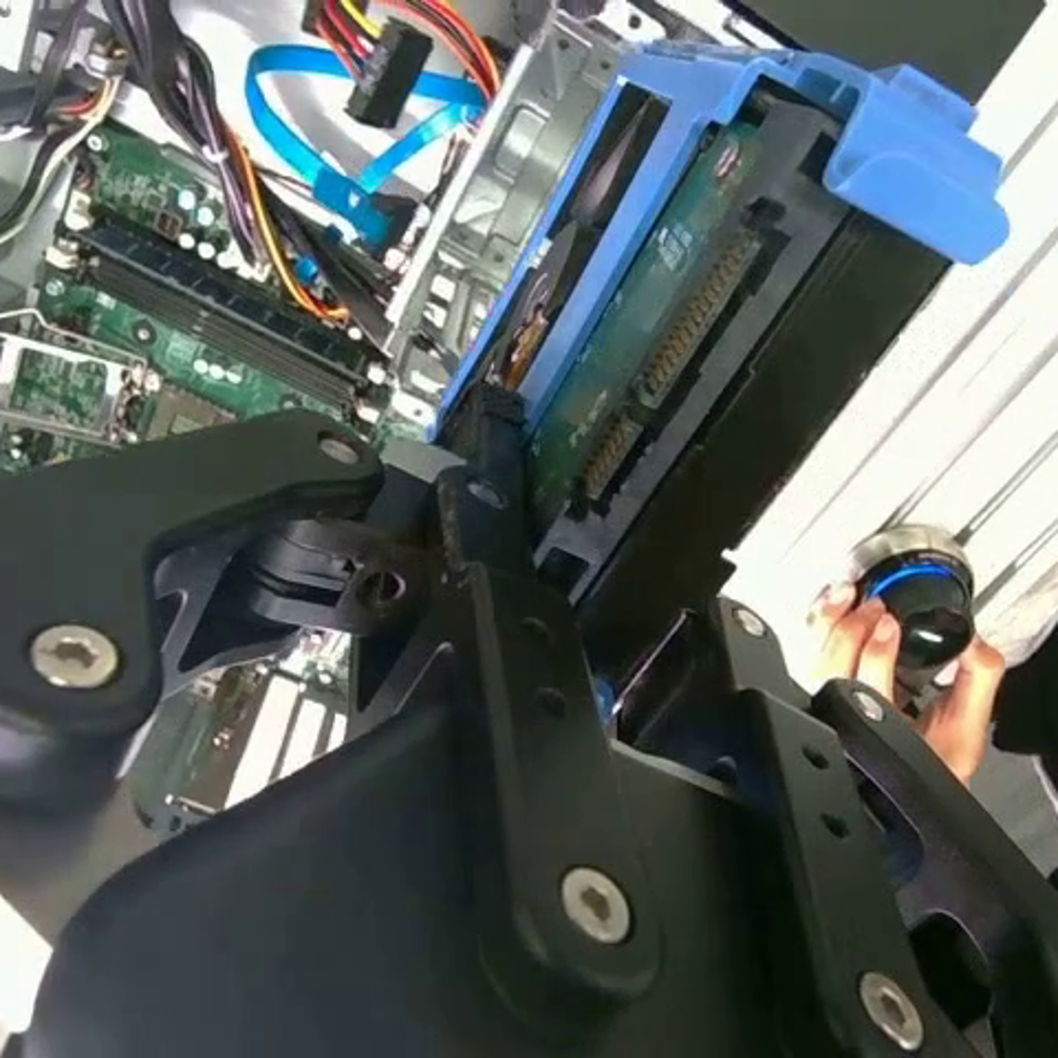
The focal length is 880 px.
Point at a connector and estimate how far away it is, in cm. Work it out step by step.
Location: (395, 60)
Edges: (364, 64), (412, 87)
Size in pixels = sqrt((412 - 364)^2 + (87 - 64)^2) = 53 px
Physical size: about 1.3 cm
Distance from the camera = focal length * physical size / size in pixels = 880 * 1.3 / 53 = 21.6 cm
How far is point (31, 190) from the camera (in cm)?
38.1
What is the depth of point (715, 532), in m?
0.114
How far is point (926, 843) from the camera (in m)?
0.102
